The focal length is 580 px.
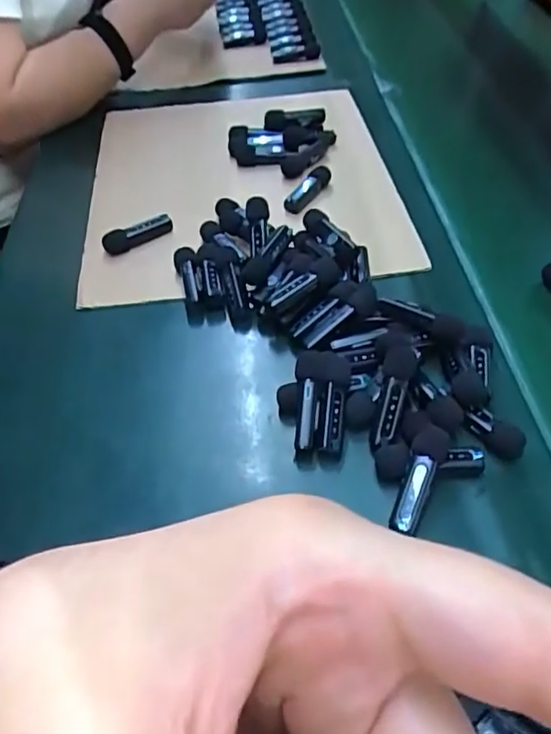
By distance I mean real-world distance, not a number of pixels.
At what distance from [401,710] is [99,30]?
765mm

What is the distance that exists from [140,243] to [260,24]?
0.56m

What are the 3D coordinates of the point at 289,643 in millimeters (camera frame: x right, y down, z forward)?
(2, 38, 81)

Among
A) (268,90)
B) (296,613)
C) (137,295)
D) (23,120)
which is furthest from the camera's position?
(268,90)

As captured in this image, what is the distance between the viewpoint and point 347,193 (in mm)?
591

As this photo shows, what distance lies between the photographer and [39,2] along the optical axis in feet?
2.21

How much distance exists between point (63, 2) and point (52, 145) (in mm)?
156

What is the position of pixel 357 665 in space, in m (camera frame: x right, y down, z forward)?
(0.011, 0.041, 0.079)

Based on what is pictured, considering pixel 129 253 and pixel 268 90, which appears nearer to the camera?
pixel 129 253

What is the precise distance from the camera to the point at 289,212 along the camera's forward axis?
55.5 centimetres

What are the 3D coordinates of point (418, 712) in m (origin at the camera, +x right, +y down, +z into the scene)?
(0.020, 0.049, 0.083)

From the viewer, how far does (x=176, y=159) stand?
71.5 centimetres

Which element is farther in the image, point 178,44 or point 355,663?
point 178,44

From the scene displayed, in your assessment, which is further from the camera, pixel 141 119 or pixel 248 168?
pixel 141 119

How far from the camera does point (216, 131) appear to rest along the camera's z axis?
0.70 metres

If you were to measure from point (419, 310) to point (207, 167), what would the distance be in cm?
41.0

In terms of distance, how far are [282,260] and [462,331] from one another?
0.511ft

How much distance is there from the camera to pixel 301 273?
1.484 feet

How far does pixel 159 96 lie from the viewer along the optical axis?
753 millimetres

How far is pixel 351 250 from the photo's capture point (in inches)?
18.58

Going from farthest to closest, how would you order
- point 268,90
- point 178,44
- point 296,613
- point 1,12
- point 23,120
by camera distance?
point 178,44
point 268,90
point 23,120
point 1,12
point 296,613

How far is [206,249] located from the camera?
48.8cm

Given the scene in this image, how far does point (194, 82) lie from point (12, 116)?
0.23 m
